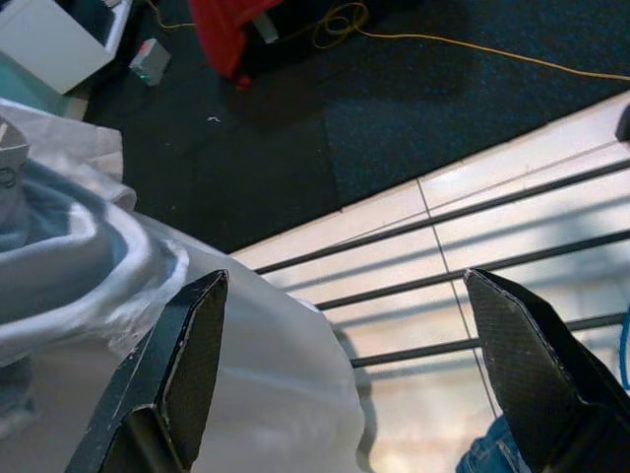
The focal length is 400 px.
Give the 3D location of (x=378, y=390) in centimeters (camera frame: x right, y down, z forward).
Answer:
(11.4, 29.5, 73.6)

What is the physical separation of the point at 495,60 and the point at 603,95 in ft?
0.789

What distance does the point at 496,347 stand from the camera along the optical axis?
0.094m

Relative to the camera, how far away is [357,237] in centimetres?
92.7

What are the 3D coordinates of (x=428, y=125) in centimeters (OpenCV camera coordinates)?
(26.2, -25.0, 93.0)

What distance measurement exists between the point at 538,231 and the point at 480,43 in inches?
20.11

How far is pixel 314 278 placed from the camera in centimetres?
89.5

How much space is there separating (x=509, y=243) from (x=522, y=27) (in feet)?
1.745

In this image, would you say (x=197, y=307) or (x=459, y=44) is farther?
(x=459, y=44)

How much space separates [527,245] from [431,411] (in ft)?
1.117

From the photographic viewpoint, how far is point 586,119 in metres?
0.768

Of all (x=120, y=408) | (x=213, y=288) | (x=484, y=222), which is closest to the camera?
(x=120, y=408)

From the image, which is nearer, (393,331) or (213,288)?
(213,288)

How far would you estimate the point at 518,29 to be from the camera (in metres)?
0.905

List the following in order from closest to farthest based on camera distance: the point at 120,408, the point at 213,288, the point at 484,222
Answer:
the point at 120,408 → the point at 213,288 → the point at 484,222

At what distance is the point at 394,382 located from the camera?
0.729 m

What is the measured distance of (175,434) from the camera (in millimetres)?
71

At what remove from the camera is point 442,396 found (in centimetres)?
68.4

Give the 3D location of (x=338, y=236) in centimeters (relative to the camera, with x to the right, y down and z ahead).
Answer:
(4.9, 0.9, 93.2)

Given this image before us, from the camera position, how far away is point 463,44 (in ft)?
3.211

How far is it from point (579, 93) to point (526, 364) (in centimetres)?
91.6

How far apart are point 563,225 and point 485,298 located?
2.346ft
